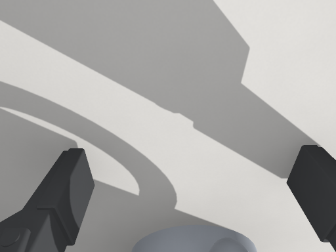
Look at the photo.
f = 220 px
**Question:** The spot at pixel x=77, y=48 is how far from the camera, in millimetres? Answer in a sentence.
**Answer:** Relative to the camera, the spot at pixel x=77, y=48 sits at a depth of 69mm.

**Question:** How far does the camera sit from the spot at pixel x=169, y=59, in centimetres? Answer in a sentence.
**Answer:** In this image, the depth of the spot at pixel x=169, y=59 is roughly 7.1cm.

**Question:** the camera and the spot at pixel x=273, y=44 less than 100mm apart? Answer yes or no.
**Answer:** yes

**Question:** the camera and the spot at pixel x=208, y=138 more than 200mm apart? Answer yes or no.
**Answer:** no

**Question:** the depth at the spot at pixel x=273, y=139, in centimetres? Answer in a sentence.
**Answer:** From the viewpoint of this photo, the spot at pixel x=273, y=139 is 9.0cm away.

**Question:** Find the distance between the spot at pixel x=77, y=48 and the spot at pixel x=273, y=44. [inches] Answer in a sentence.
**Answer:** In the real scene, the spot at pixel x=77, y=48 and the spot at pixel x=273, y=44 are separated by 2.4in, point to point.

